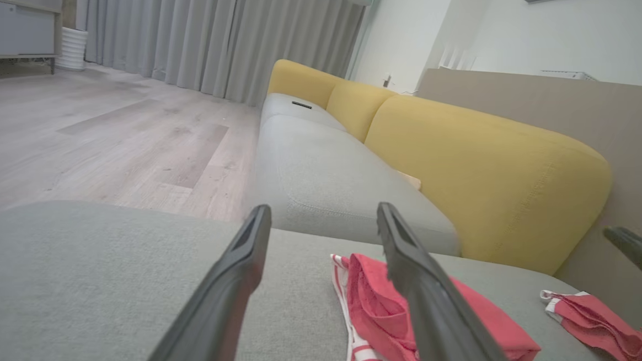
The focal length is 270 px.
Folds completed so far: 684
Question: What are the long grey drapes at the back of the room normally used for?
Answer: Covering a window

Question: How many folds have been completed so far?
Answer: 684 folds

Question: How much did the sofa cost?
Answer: The photo doesn't show the price, so I can't tell.

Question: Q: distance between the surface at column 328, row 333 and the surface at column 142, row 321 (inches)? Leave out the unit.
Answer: 6.6

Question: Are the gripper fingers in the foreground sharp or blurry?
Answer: The gripper fingers look somewhat blurry.

